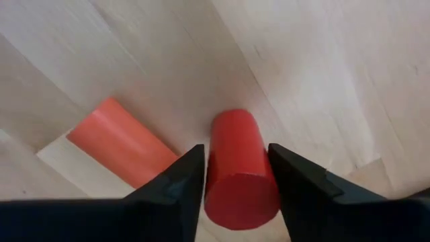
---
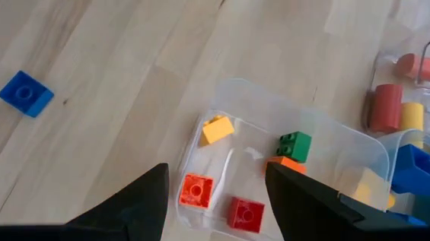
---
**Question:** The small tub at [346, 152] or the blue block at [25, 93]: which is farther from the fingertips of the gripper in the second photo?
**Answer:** The small tub.

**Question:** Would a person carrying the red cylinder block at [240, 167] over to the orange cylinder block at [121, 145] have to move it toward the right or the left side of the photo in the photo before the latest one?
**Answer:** Left.

